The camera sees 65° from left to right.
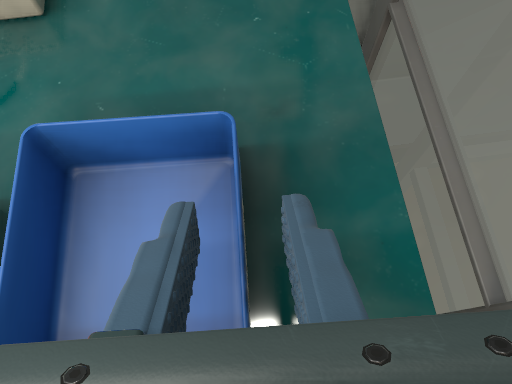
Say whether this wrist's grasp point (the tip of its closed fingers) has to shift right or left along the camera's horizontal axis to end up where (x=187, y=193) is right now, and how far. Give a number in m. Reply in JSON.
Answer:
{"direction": "left", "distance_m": 0.034}

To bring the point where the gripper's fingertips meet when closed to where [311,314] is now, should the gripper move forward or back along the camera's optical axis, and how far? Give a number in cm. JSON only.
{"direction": "back", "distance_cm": 6.7}

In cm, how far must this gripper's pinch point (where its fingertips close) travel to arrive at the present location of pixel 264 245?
6.7

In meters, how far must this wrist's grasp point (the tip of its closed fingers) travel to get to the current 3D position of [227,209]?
0.070

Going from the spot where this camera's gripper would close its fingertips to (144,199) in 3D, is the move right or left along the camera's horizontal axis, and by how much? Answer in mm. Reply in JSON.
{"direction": "left", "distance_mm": 58}

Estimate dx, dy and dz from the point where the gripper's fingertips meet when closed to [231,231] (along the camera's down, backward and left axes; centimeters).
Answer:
(1.1, -6.4, 0.7)

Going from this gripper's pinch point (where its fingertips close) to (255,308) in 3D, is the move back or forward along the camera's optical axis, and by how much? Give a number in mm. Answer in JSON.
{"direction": "forward", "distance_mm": 51}

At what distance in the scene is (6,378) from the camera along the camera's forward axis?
6.8 centimetres

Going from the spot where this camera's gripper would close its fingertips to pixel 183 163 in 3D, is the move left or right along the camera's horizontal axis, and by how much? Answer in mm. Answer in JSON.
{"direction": "left", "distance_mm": 37}

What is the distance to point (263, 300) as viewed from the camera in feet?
0.709

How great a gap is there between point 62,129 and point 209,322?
0.404 ft

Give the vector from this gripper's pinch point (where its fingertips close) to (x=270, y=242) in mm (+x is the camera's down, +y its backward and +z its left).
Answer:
(17, -64, -15)

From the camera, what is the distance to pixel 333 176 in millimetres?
241

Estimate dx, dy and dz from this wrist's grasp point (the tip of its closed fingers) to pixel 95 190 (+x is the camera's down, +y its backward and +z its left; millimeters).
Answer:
(-12, -74, 88)

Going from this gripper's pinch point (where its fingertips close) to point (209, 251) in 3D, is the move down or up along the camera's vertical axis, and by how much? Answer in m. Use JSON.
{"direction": "down", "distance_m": 0.022}

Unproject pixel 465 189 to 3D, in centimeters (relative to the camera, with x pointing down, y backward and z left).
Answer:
(-0.2, -39.7, -20.5)

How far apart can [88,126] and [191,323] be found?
0.371 feet

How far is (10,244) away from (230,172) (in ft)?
0.384

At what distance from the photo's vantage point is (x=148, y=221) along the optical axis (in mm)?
231

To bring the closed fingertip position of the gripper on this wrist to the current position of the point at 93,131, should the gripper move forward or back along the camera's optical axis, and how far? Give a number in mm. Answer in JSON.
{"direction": "forward", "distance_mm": 43}
